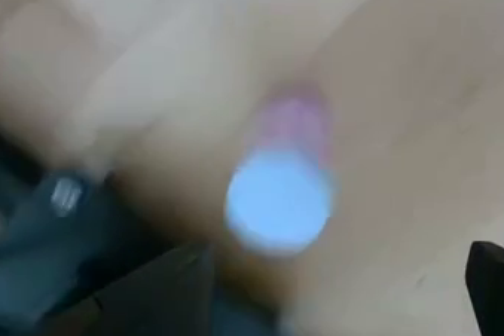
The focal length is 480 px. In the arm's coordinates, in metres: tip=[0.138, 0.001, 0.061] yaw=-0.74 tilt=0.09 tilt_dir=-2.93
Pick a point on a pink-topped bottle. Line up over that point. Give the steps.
Pink-topped bottle: pixel (283, 191)
Spot straight below the gripper: (336, 143)
Offset right in the image ~ -0.015 m
Offset up in the image ~ 0.009 m (as if seen from straight overhead; perspective puts the point's pixel below the landing spot)
Image right, in the arm's axes = (cos(yaw), sin(yaw)) = (cos(-0.74), sin(-0.74)) = (0.738, -0.674)
Image up, in the arm's axes = (-sin(yaw), cos(yaw)) = (0.674, 0.738)
Move = offset right * image right + offset up * image up = -0.015 * (0.738, -0.674) + 0.009 * (0.674, 0.738) = (-0.005, 0.017) m
New position = tip + move = (0.138, 0.001) + (-0.005, 0.017) = (0.133, 0.018) m
Distance to move = sqrt((-0.005)**2 + 0.017**2) = 0.018 m
Lined up before the move (within 0.02 m)? 0.018 < 0.02, so yes
